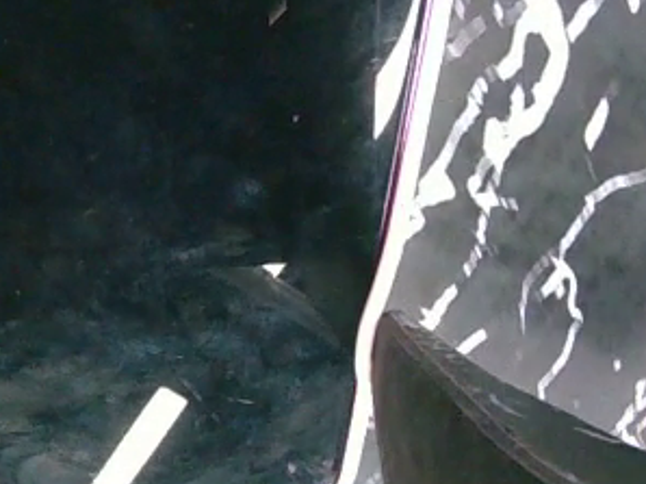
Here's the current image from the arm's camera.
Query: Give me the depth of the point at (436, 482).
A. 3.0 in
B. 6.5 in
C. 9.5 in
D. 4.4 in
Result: D
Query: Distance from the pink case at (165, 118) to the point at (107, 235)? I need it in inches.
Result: 0.9 in
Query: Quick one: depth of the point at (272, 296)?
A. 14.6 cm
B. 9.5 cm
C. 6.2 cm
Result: A
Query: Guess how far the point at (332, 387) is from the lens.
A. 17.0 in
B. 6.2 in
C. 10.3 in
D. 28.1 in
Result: B
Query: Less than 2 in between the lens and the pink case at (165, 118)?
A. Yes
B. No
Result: B
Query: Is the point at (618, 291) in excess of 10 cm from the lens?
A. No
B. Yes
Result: B
